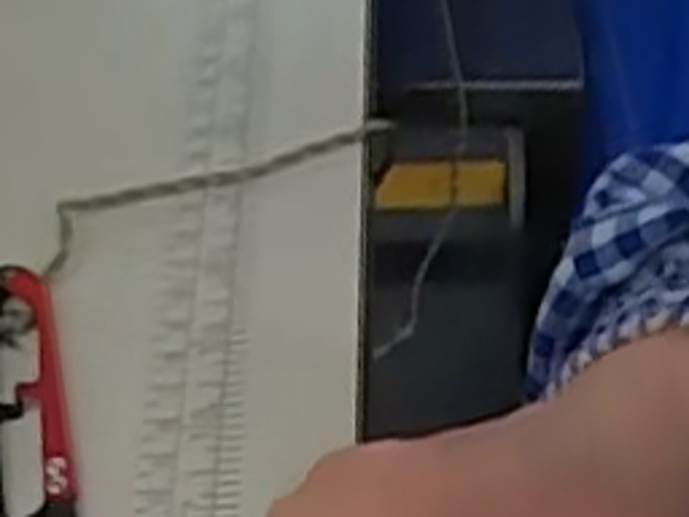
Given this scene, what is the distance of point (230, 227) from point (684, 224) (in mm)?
128

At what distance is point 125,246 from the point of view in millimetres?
409

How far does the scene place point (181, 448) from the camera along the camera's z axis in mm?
354

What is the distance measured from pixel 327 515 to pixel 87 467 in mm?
112

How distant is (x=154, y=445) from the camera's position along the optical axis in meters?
0.35

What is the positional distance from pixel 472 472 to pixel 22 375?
14.9cm

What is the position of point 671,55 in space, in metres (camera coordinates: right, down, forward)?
(0.245, -0.153, 1.157)

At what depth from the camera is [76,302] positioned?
388 mm

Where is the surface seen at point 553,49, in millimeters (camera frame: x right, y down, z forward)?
(123, -122, 912)

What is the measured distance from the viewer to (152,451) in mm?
353

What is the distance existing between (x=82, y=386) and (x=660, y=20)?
847 mm

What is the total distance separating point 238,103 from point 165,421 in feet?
0.39

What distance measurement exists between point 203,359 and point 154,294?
0.081ft

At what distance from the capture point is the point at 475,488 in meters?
0.25

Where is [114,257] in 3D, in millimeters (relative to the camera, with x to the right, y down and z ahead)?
(-59, 0, 404)

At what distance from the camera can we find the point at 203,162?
1.397 ft

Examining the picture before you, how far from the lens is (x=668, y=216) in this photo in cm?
32.6

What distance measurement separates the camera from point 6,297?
0.38 m
